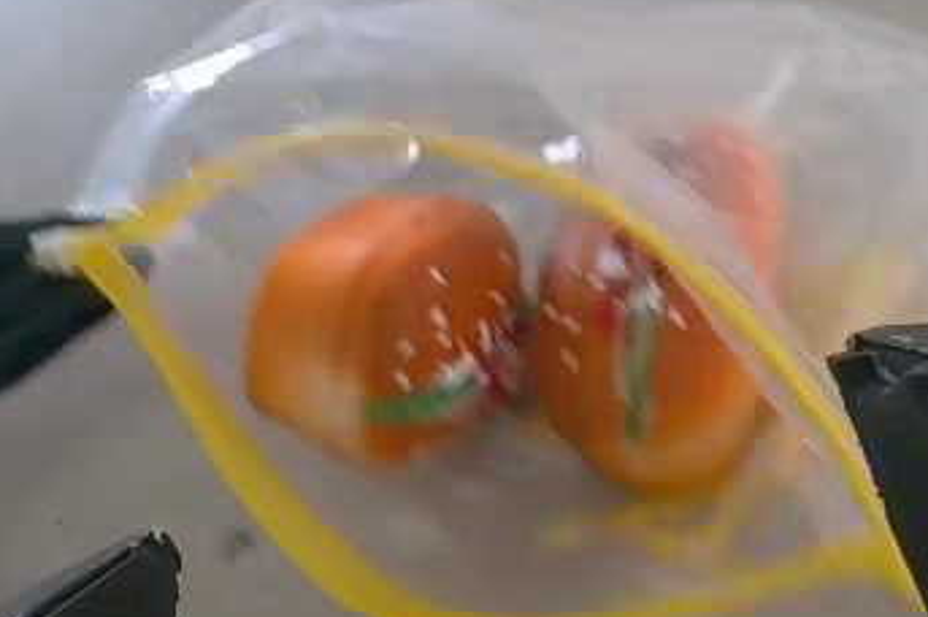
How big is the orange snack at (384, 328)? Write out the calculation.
Physical size ≈ 5.6 cm
Opposite edges: (384, 196), (384, 461)
Apparent size = 461 − 196 = 265 px
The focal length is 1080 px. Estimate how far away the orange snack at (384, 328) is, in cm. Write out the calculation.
Depth = focal length × physical size / apparent size = 1080 × 5.6 / 265 = 22.8 cm
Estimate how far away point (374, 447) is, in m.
0.21
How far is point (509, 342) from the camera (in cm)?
22.7
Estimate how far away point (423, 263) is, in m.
0.21
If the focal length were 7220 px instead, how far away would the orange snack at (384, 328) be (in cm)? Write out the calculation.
Depth = focal length × physical size / apparent size = 7220 × 5.6 / 265 = 152.6 cm
